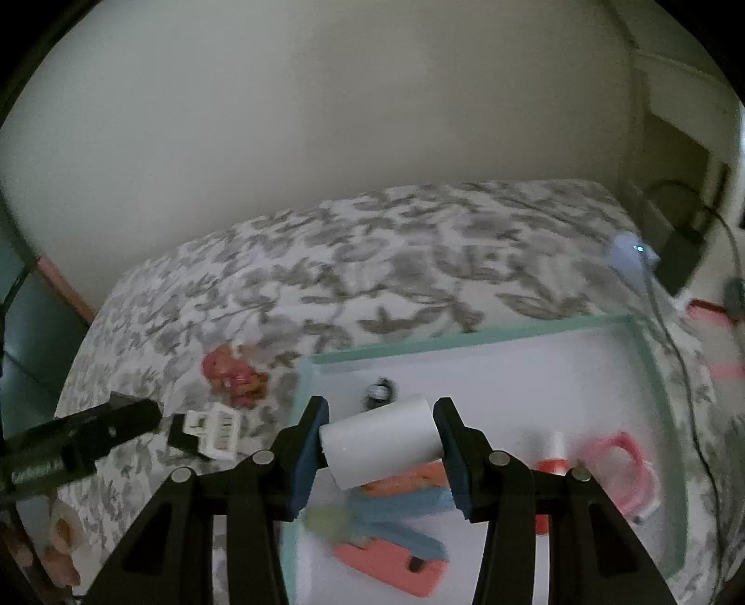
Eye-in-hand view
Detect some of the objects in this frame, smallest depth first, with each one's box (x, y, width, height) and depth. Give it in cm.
1. orange object: [335, 539, 112, 59], 13.4 cm
2. red and white bottle: [535, 432, 35, 103], 14.6 cm
3. orange object: [362, 461, 86, 36], 16.3 cm
4. white tray: [282, 316, 405, 289], 18.8 cm
5. white plastic part: [183, 410, 26, 27], 20.7 cm
6. white plastic part: [198, 403, 43, 57], 21.5 cm
7. red toy figurine: [202, 344, 67, 64], 24.6 cm

